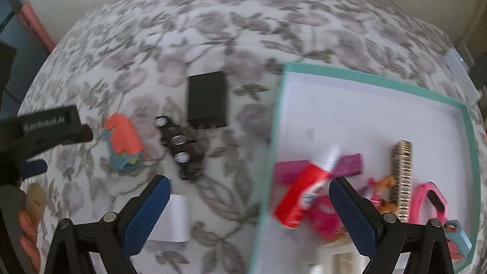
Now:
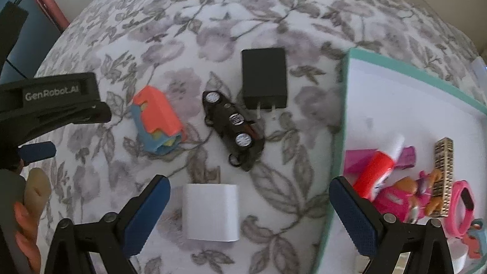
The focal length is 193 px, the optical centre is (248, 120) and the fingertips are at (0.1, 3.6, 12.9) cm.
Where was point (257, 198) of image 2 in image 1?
[203, 206]
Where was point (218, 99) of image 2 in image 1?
[165, 123]
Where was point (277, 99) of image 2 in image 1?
[216, 119]
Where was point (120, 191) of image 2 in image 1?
[99, 203]
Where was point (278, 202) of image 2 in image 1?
[221, 210]
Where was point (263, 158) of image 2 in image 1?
[206, 171]
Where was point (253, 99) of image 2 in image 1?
[196, 120]
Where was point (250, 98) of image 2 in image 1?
[193, 120]
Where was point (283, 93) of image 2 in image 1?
[220, 114]
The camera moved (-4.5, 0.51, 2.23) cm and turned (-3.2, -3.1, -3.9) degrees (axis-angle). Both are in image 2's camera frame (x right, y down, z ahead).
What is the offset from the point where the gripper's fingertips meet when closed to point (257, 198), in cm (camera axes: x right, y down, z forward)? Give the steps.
Match in image 1: (203, 206)
Lens distortion: too large to triangulate
Depth by eye ≈ 14.7 cm
Right of the camera ≈ 0.7 cm
Down from the camera ≈ 6.3 cm
Offset = (right, down, depth) − fingertips = (0.7, 6.3, 14.7) − (0.1, 3.6, 12.9) = (0.6, 2.7, 1.8) cm
Between the fingers? no
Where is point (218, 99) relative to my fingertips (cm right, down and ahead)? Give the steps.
Match in image 1: (165, 123)
Lens distortion: too large to triangulate
Depth by eye ≈ 15.0 cm
Right of the camera = (x − centre x) × depth ÷ focal length = (218 − 248) × 15.0 ÷ 193 = -2.3 cm
Down from the camera = (y − centre y) × depth ÷ focal length = (99 − 120) × 15.0 ÷ 193 = -1.6 cm
Offset = (right, down, depth) − fingertips = (-2.3, -1.6, 15.0) − (0.1, 3.6, 12.9) = (-2.4, -5.2, 2.1) cm
Between the fingers? no
